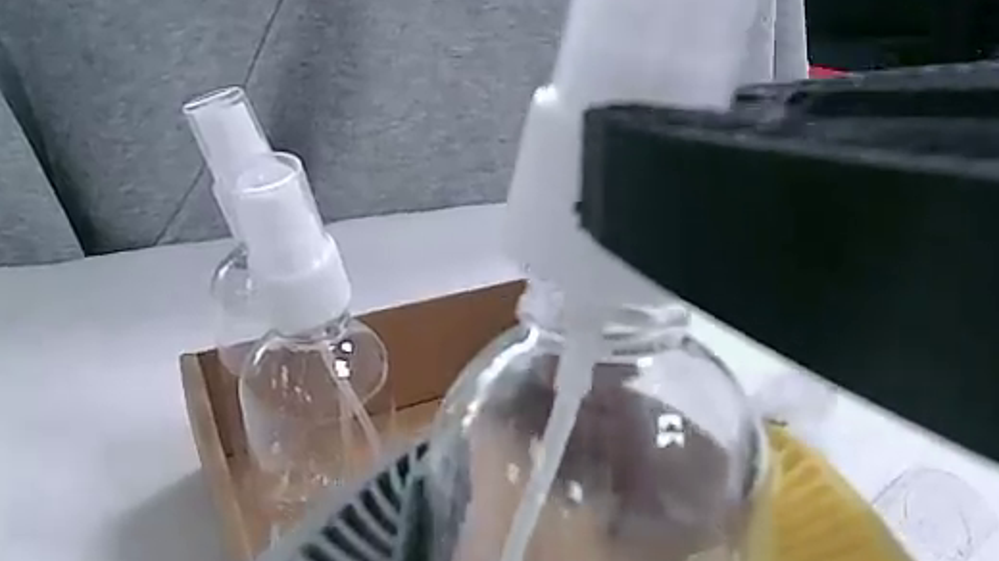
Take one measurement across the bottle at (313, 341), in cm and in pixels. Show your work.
Real span ~ 3.4 cm
Opposite edges: (254, 348), (374, 334)
Span in pixels = sqrt((374 - 254)**2 + (348 - 334)**2) = 121 px
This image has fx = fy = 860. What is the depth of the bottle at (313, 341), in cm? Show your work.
Depth = focal length * real span / span in pixels = 860 * 3.4 / 121 = 24.2 cm
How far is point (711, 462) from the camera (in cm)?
9.8
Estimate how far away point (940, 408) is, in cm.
6.4
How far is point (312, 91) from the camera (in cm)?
48.5
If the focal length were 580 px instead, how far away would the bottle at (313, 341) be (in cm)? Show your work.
Depth = focal length * real span / span in pixels = 580 * 3.4 / 121 = 16.3 cm
